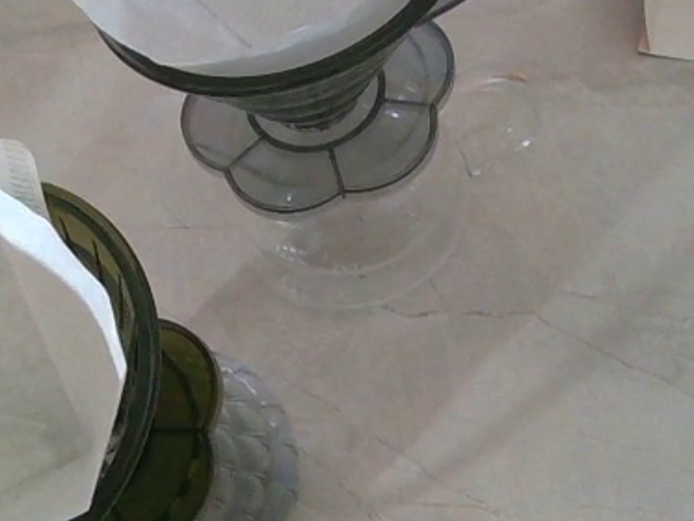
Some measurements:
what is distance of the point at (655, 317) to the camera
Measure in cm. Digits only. 32.0
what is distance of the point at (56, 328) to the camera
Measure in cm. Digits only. 18.6
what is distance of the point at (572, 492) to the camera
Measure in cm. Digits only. 29.5
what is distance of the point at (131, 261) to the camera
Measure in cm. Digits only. 16.6
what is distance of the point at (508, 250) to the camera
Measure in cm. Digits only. 34.0
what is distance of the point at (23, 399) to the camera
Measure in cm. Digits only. 21.1
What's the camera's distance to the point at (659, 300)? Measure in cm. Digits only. 32.3
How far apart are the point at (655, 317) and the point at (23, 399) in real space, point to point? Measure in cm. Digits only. 25.2
